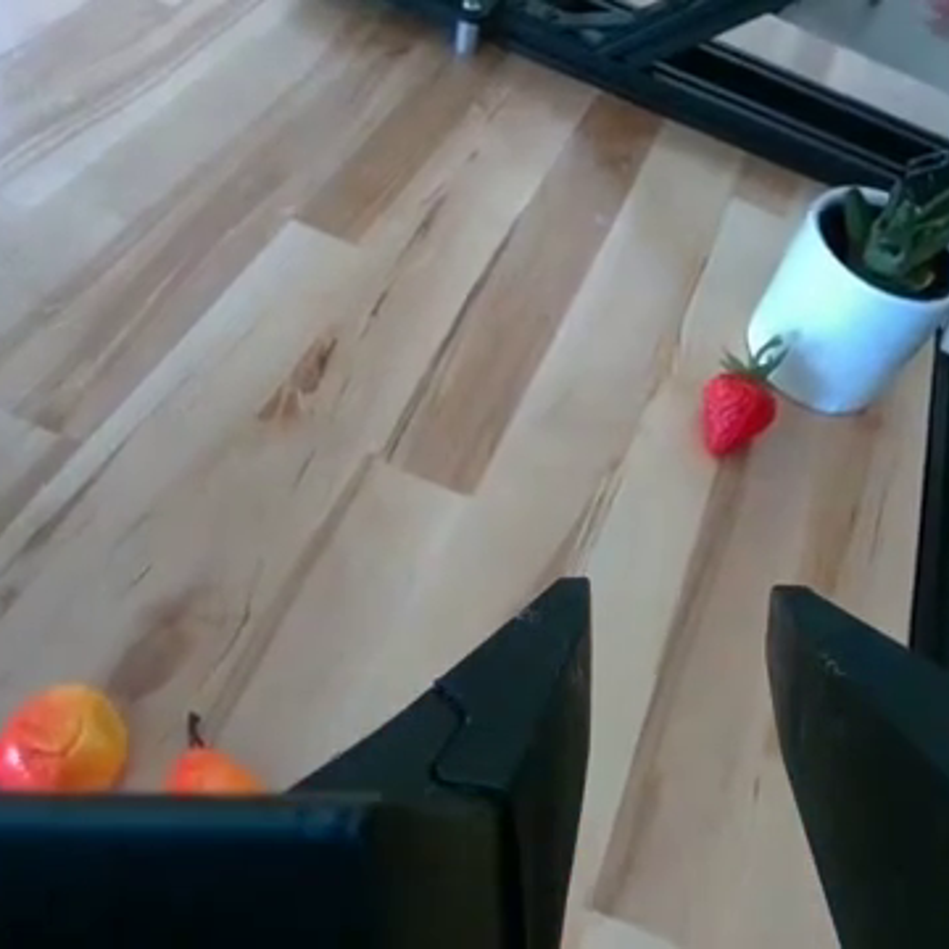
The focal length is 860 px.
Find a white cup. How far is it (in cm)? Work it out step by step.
Location: (852, 312)
Endpoints: (784, 255), (914, 355)
Size in the image = sqrt((914 - 784)^2 + (355 - 255)^2) = 164 px
Physical size ≈ 7.2 cm
Distance = focal length * physical size / size in the image = 860 * 7.2 / 164 = 37.8 cm
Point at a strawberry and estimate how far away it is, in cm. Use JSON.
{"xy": [739, 409], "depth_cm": 36.2}
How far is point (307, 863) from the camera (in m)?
0.035
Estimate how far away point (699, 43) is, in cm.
52.6
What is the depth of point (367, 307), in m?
0.370
